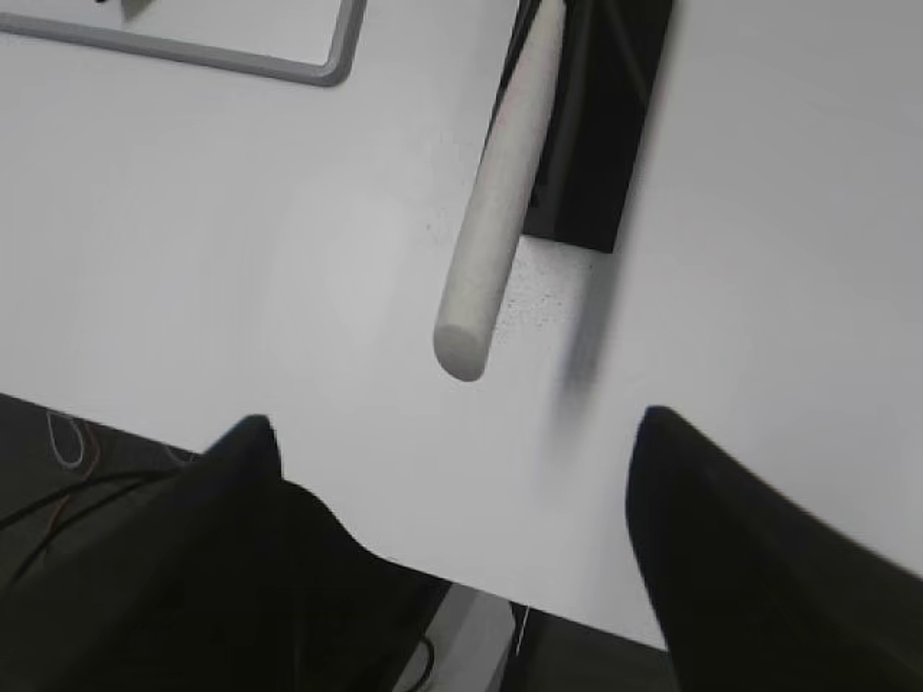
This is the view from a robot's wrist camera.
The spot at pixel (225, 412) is 0.000 m above the table.
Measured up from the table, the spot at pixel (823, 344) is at 0.000 m.
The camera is 0.368 m above the table.
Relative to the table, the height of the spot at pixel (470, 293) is 0.147 m.
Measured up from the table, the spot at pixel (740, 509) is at 0.278 m.
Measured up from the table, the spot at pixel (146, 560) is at 0.298 m.
